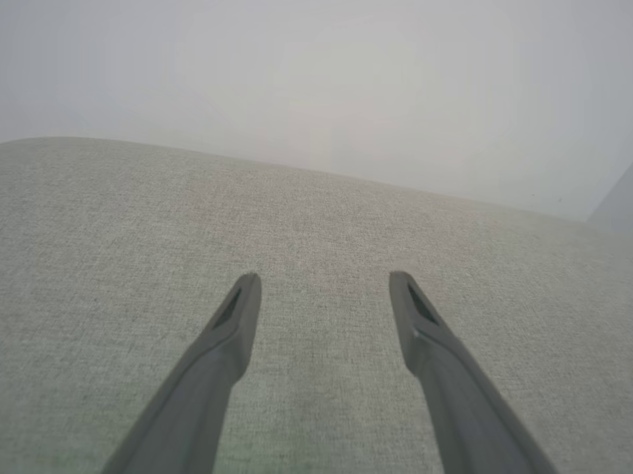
**Distance of point (535, 359) from the lens? [inches] Leave out the unit.**
7.5

**Tell me the distance from the viewpoint to point (22, 46). [inches] Leave out the unit.**
17.6

**I want to know how far point (24, 362) is from the camera. [inches] Leave out the unit.**
5.8

**Let me know the depth of point (153, 349). [inches] Leave out the unit.**
6.3

**Say which is more distant from the camera: point (126, 364) or point (266, 18).**
point (266, 18)

**Depth to point (396, 284), please. [inches] Leave out the unit.**
3.7

**If you stretched a string from point (126, 364) straight to point (396, 284), how long would it be? [inches] Leave out the unit.**
5.2

